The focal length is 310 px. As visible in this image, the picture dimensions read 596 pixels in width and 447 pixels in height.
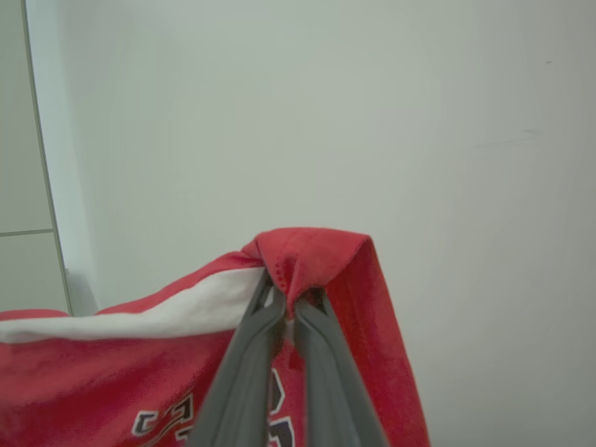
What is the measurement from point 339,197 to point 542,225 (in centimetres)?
32.8

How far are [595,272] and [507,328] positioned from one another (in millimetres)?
156

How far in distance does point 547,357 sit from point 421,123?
0.44 metres

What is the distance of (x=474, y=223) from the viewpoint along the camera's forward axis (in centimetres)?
52.5

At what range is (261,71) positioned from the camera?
58.8 cm

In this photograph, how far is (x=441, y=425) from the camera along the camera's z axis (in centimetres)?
59.2

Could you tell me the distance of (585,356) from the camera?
47.4 cm

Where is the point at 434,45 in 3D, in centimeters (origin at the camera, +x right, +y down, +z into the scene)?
(22.0, -28.7, 49.0)

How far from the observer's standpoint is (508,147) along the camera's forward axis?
1.577 feet

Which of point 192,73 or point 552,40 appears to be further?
point 192,73

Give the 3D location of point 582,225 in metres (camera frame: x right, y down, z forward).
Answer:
(0.435, 0.002, 0.461)

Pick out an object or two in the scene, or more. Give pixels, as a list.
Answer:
- garment (84,366)

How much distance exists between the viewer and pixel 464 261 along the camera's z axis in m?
0.54

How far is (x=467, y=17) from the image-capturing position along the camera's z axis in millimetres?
472

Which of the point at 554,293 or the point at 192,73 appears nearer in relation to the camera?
the point at 554,293

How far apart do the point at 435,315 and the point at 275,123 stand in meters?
0.47

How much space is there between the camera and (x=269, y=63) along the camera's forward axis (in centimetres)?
58.0
